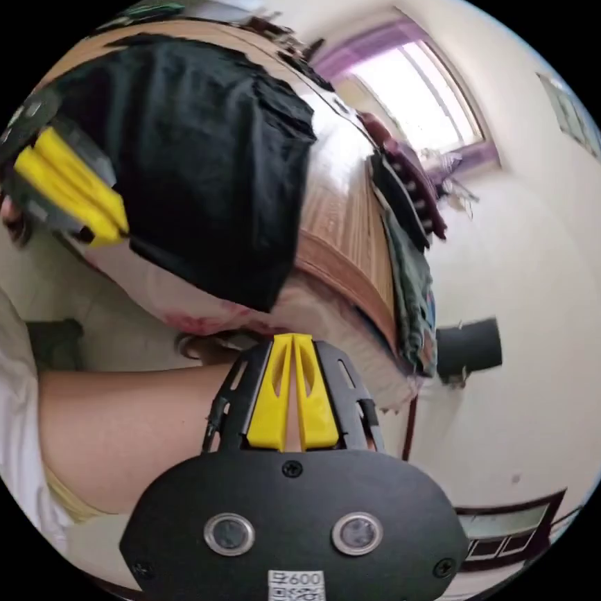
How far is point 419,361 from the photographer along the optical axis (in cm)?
45.0

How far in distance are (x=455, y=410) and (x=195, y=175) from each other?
2.989 m

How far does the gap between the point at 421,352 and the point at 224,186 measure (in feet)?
1.756

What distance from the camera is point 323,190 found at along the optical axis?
364 millimetres

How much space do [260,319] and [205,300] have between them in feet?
0.345

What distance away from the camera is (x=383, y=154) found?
59.0 centimetres

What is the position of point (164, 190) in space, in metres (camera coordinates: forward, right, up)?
(0.175, -0.157, 0.133)

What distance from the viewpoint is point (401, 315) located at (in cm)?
43.4

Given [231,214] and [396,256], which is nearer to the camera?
[231,214]

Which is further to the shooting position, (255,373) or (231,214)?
(231,214)

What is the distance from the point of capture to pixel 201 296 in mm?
256

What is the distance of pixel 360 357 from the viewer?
41.9 centimetres

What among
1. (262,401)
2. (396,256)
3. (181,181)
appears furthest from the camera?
(396,256)

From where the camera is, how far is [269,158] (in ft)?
0.965

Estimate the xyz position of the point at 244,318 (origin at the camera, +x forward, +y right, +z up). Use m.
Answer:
(0.330, -0.098, -0.031)

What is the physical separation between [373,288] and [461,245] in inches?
143.16

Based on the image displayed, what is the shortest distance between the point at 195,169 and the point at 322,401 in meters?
0.284

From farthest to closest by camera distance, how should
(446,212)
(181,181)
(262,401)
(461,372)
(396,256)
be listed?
(446,212)
(461,372)
(396,256)
(181,181)
(262,401)

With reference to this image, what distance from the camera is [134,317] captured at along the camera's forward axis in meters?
0.611

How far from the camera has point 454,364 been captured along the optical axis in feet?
5.617

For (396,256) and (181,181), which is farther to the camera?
(396,256)

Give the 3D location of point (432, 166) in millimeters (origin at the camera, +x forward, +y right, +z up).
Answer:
(2481, 2286, 2347)

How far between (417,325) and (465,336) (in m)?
2.095
